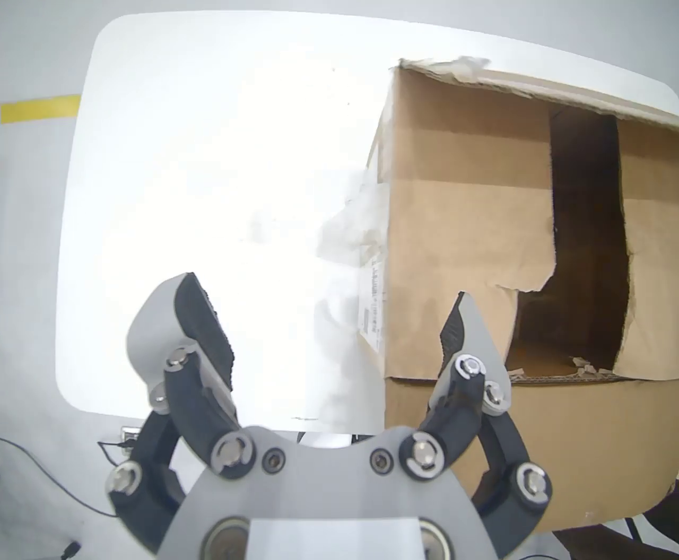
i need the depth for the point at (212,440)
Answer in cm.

6

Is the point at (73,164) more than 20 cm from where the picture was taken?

Yep

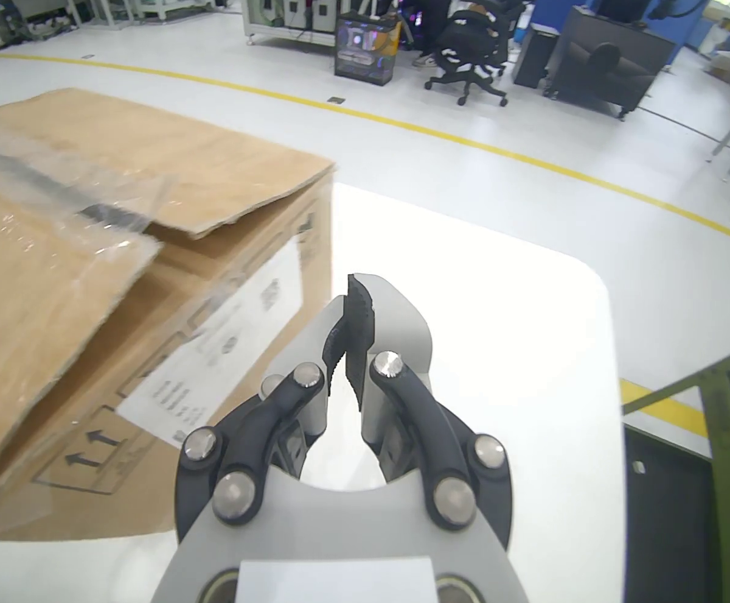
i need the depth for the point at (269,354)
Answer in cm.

22

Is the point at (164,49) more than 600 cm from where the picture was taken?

Nope

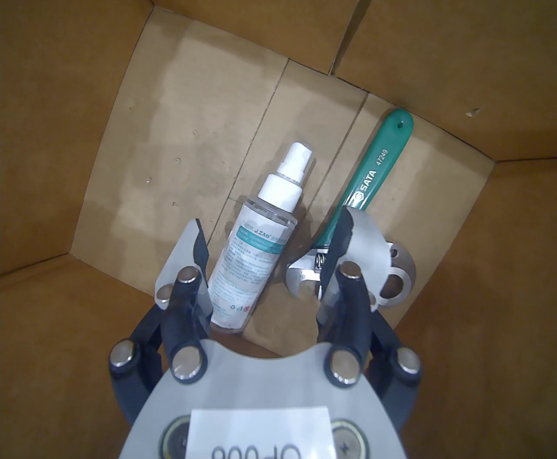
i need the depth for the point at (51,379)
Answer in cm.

9

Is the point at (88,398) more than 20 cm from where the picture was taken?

Nope

